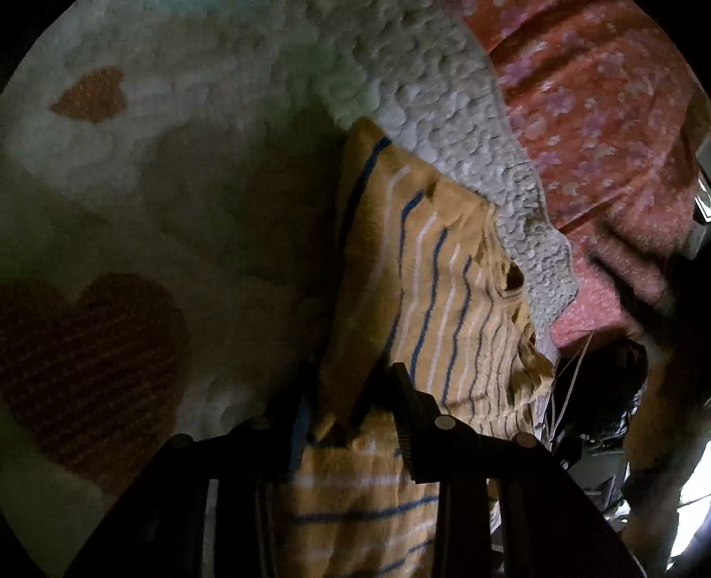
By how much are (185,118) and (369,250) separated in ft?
0.400

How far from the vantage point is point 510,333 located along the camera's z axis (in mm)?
313

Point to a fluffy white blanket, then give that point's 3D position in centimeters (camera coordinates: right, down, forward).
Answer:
(231, 147), at (-6.5, -8.1, 11.9)

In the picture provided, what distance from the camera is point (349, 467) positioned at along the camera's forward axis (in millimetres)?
122

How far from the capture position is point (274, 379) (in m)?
0.124

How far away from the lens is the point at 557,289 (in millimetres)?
389

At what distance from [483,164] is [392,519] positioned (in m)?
0.301

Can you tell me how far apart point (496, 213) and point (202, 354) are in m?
0.300

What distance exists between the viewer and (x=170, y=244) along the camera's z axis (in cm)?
9.8

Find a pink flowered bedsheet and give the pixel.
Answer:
(591, 134)

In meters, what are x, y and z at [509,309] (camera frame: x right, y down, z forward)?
(0.206, 0.014, 0.320)

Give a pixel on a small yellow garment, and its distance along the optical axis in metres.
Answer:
(436, 285), 0.187 metres

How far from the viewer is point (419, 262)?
17.5cm

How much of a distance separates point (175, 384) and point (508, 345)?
1.124 feet

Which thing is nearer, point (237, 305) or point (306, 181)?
point (237, 305)

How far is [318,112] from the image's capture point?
0.146 metres

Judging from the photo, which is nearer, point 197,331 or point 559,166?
point 197,331

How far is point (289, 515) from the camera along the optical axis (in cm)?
9.8

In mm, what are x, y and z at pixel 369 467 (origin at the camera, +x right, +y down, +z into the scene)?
(8, 91, 128)
